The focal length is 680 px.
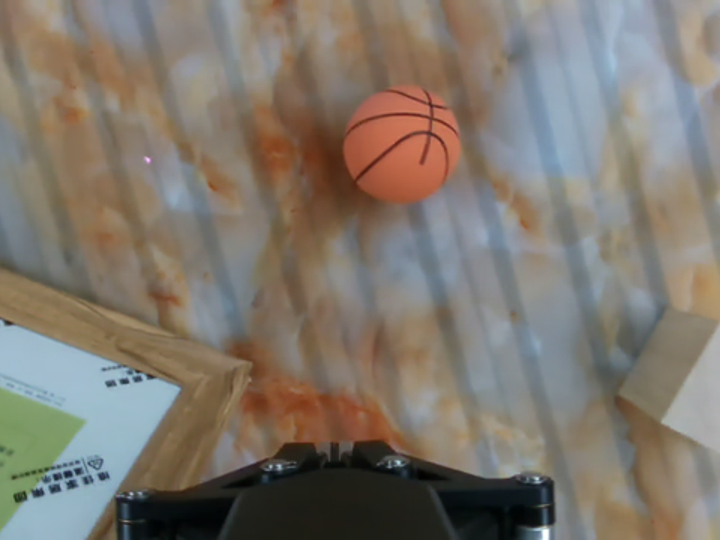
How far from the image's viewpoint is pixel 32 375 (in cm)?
34.0

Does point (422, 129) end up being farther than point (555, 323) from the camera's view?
No

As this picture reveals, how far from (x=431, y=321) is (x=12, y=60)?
283 millimetres

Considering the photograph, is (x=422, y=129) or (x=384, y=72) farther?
(x=384, y=72)

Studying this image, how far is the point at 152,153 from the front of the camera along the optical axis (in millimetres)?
388

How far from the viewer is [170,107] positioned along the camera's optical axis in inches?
15.20

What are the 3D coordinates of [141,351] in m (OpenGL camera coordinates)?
(-0.121, -0.045, -0.372)

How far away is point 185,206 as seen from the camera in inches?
15.34

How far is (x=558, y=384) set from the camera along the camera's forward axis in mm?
393

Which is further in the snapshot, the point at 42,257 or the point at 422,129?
the point at 42,257

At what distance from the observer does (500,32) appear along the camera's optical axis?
0.381 m

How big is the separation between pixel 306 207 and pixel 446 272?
8.8 cm

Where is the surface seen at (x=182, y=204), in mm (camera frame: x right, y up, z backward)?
(-103, 38, -390)

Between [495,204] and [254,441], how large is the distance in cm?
19.7

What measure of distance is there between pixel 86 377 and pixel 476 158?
243mm

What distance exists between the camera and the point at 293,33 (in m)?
0.383

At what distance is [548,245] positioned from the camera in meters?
0.388

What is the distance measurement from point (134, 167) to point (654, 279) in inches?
11.93

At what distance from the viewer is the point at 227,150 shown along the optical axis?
0.387 meters

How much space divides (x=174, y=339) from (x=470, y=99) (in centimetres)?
21.4

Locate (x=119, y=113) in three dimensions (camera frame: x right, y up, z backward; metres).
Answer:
(-0.138, 0.090, -0.387)
